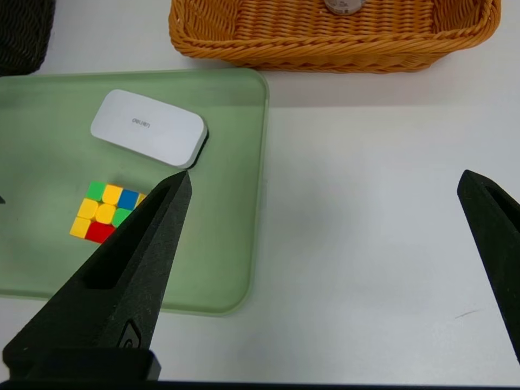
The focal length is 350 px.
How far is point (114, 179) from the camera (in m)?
0.398
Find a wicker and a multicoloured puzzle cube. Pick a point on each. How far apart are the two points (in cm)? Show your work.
Wicker: at (366, 49), depth: about 29.8 cm
Multicoloured puzzle cube: at (110, 202), depth: about 32.8 cm
Offset across the image: about 26.8 cm
Depth offset = 32.8 - 29.8 = 3.0 cm
Total distance = sqrt(offset across the image^2 + depth offset^2) = sqrt(26.8^2 + 3.0^2) = 27.0 cm
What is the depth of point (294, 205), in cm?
36.1
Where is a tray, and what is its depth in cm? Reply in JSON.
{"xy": [33, 156], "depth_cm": 42.3}
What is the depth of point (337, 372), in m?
0.315
